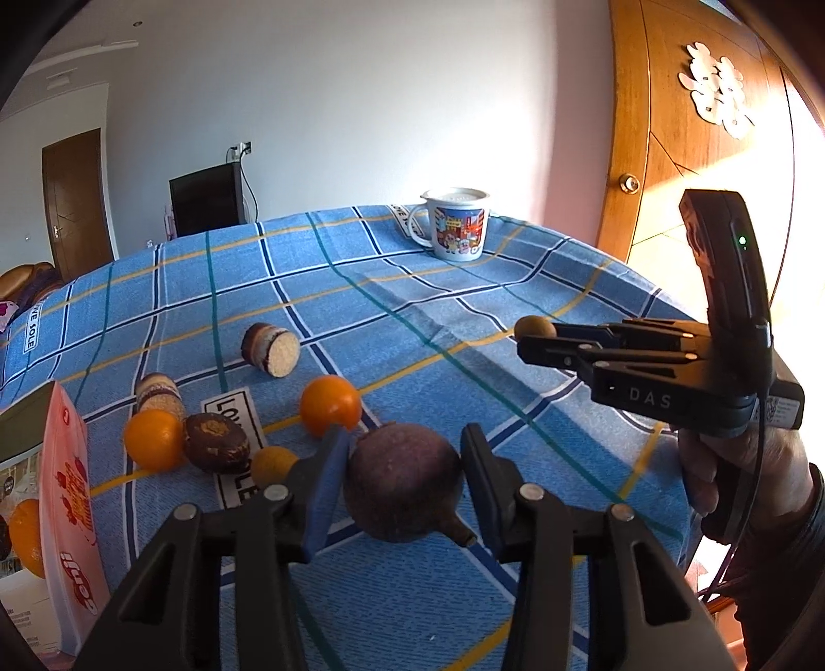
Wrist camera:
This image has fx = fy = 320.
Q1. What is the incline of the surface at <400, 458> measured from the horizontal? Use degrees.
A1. 8

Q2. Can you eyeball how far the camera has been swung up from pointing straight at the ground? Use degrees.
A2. 58

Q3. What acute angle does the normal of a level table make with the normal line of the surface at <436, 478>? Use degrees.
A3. 25

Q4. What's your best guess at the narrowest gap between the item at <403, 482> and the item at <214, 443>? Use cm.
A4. 6.1

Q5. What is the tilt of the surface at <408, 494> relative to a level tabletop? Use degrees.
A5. 34

